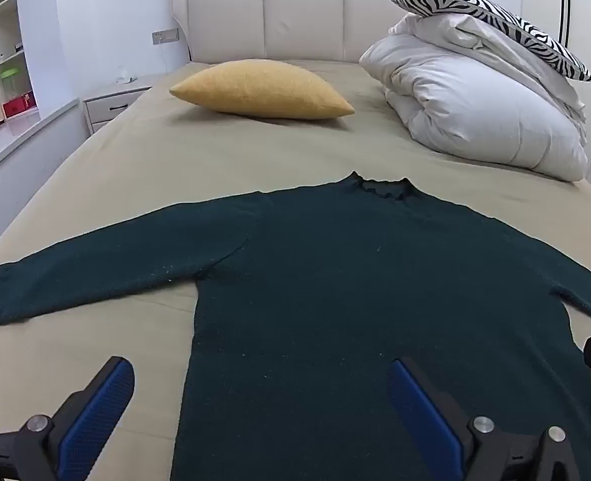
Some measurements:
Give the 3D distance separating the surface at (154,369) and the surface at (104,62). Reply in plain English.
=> Looks like 2159 mm.
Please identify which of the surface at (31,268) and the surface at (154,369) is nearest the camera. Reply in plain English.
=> the surface at (154,369)
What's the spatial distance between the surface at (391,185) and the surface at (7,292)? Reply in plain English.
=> I'd say 569 mm.
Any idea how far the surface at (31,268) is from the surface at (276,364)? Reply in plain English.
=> roughly 323 mm
